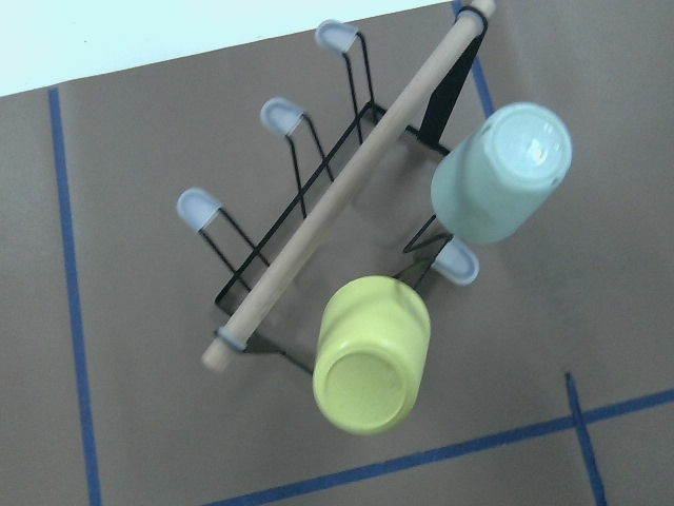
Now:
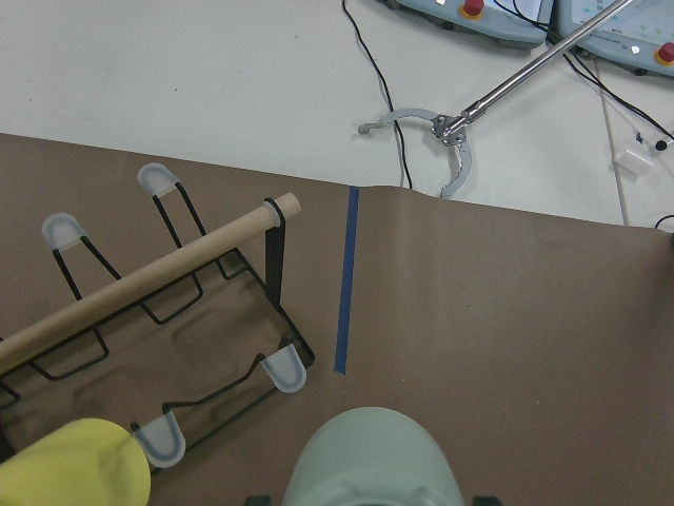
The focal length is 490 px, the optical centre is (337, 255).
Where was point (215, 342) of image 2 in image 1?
[390, 197]
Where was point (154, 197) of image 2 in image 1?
[343, 55]
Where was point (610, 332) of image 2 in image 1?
out of view
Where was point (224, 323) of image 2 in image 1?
[390, 178]
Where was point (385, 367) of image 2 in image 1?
hidden
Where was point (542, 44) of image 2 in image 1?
out of view
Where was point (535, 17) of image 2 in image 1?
out of view
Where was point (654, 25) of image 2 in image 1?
out of view
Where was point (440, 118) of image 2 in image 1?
out of view
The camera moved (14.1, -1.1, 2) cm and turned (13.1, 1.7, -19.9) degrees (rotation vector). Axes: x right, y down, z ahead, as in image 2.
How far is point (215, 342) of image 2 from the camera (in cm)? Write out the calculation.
Same point in image 1: (390, 197)
Lens distortion: small
With the camera's turn undone = (390, 197) rotated by (-13.1, -1.7, 19.9) degrees = (373, 326)
Shift in x = 373 − 215 = 158 px
Pixels from centre = 373 − 337 = 36 px
Depth = (focal length × move right − pixels from centre × move ahead) / shift = (490 × 14.1 − 36 × 2) / 158 = (6909 − 72) / 158 = 6837 / 158 = 43.3 cm
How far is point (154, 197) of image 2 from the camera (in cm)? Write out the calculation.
Same point in image 1: (343, 55)
Lens distortion: small
With the camera's turn undone = (343, 55) rotated by (-13.1, -1.7, 19.9) degrees = (374, 185)
Shift in x = 374 − 154 = 220 px
Pixels from centre = 374 − 337 = 37 px
Depth = (focal length × move right − pixels from centre × move ahead) / shift = (490 × 14.1 − 37 × 2) / 220 = (6909 − 74) / 220 = 6835 / 220 = 31.1 cm
